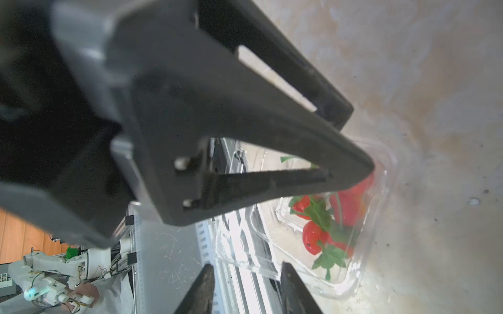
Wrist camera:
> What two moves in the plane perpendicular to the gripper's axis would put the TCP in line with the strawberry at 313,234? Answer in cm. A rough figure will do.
right: 6cm, down: 3cm
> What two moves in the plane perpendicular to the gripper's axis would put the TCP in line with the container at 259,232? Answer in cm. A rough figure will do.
right: 1cm, down: 7cm
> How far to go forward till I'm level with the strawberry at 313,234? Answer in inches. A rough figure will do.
2in
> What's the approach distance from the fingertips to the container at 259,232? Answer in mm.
91mm
